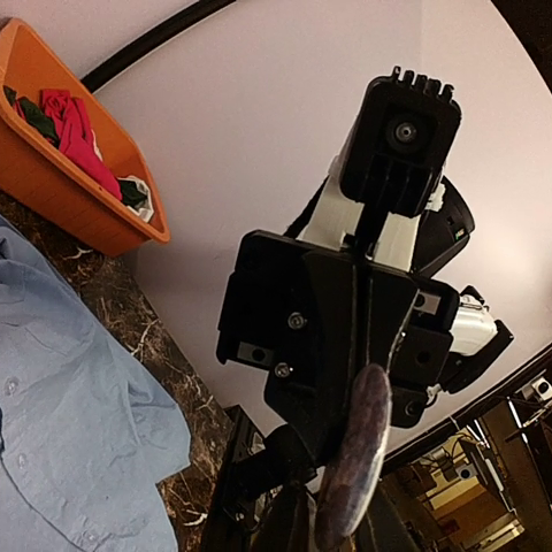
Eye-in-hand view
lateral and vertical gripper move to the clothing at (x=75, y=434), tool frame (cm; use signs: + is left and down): 21.8, 15.0
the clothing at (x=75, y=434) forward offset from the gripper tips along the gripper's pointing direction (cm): 13.5
